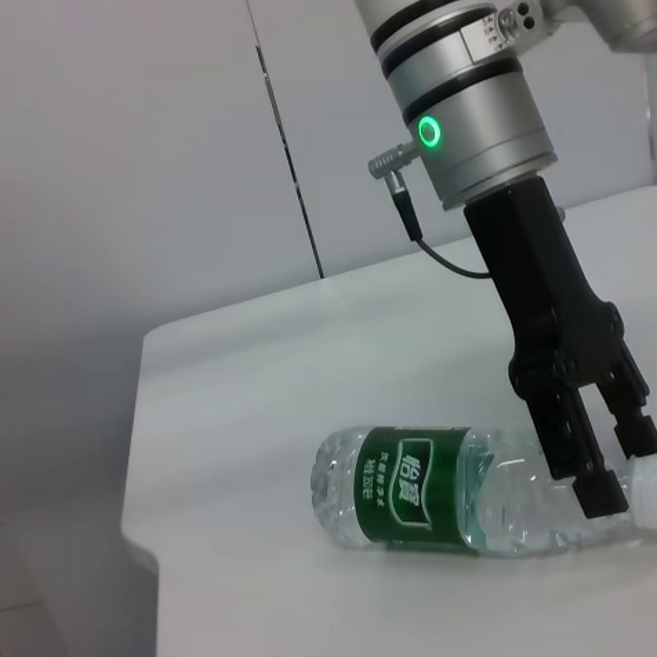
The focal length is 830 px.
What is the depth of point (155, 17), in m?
0.767
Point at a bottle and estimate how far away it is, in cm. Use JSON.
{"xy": [475, 490], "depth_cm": 38.6}
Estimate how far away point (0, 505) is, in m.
0.900
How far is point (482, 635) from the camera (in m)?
0.365
